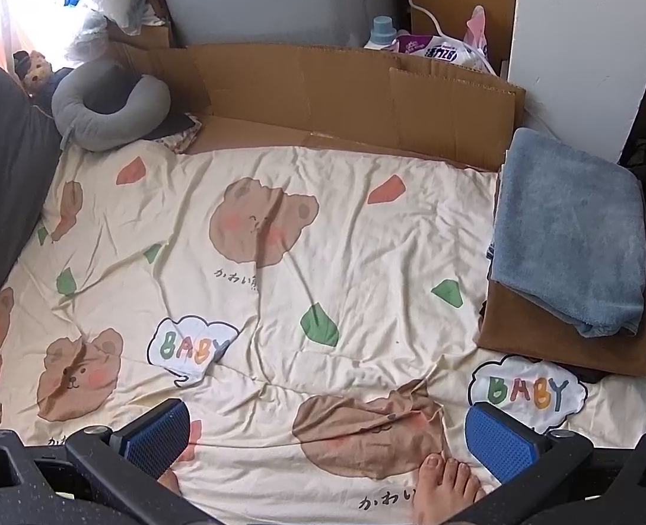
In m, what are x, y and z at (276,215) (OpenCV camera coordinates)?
(-0.087, -0.087, 0.819)

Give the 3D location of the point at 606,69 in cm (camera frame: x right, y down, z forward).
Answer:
(45.0, -32.2, 55.7)

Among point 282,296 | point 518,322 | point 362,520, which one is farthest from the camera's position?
point 282,296

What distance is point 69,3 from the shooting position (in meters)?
0.82

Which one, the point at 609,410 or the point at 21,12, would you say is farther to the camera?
the point at 21,12

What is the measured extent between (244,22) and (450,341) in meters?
0.77

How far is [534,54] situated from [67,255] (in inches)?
38.29

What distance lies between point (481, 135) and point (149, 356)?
27.45 inches

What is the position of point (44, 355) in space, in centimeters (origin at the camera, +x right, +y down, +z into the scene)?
(-54.1, 16.8, 72.3)

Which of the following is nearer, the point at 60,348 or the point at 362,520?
the point at 362,520

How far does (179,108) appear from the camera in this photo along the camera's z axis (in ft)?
3.50

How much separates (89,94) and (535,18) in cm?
95.3

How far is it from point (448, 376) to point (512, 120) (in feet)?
1.43

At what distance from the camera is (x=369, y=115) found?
861mm

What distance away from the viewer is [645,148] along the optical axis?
2.607ft

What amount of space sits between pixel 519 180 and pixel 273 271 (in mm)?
422

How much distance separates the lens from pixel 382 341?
0.65m

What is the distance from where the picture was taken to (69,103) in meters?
0.87

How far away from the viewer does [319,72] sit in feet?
2.75

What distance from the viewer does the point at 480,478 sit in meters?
0.50

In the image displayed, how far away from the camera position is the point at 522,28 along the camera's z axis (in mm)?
576

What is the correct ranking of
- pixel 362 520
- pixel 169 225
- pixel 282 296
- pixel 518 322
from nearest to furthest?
pixel 362 520, pixel 518 322, pixel 282 296, pixel 169 225

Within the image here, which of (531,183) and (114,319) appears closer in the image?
(531,183)
